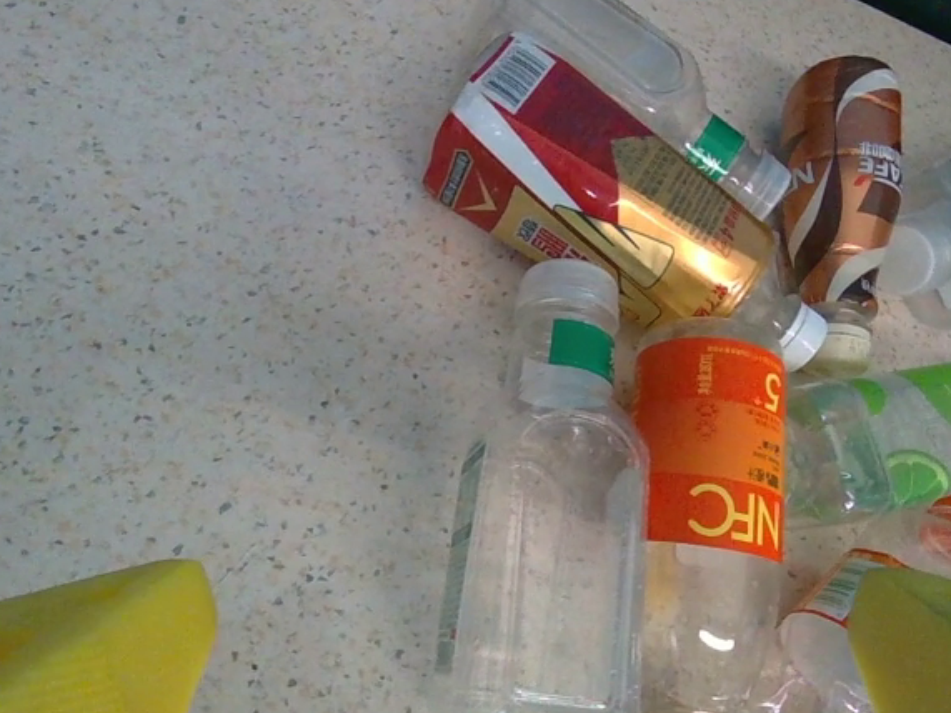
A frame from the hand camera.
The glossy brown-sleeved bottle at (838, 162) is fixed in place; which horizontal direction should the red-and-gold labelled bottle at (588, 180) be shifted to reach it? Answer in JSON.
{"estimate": "right"}
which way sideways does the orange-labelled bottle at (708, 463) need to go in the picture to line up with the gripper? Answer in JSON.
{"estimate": "left"}
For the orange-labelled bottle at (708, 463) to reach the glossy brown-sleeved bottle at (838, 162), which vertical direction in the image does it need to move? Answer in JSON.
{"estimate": "up"}
